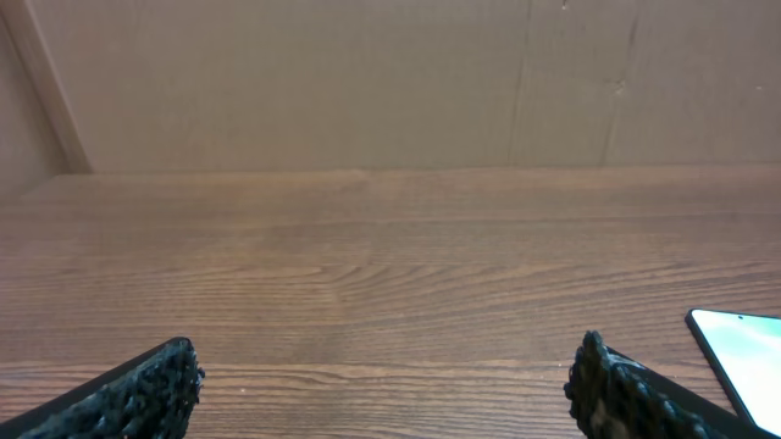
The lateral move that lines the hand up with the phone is 265 millimetres to the right.
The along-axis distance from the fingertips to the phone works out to 160 millimetres.
